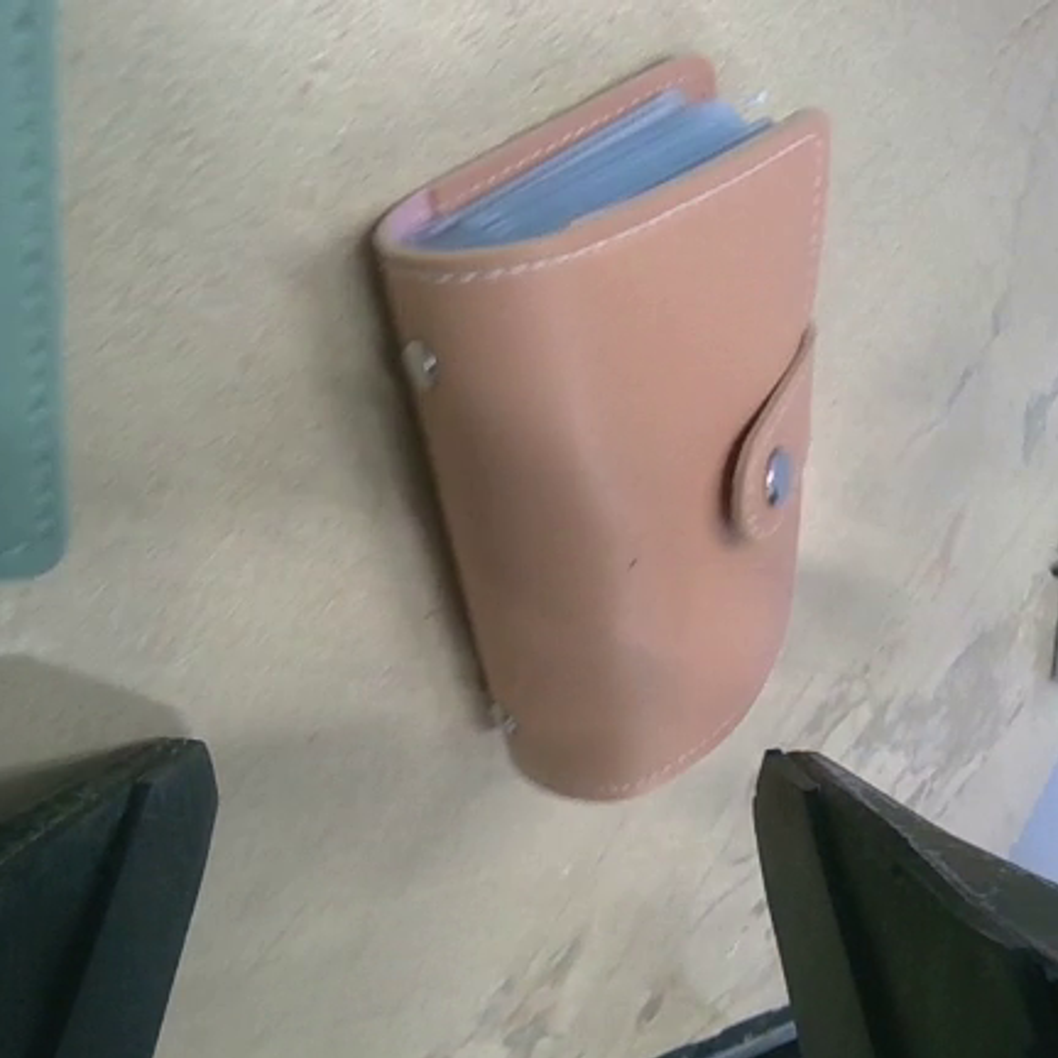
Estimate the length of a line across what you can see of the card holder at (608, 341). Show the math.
Actual span ~ 11.0 cm
Edges: (579, 107), (738, 723)
Apparent span = sqrt((738 - 579)**2 + (723 - 107)**2) = 636 px
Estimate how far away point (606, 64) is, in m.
0.158
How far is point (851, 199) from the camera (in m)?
0.224
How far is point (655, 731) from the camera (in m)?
0.184
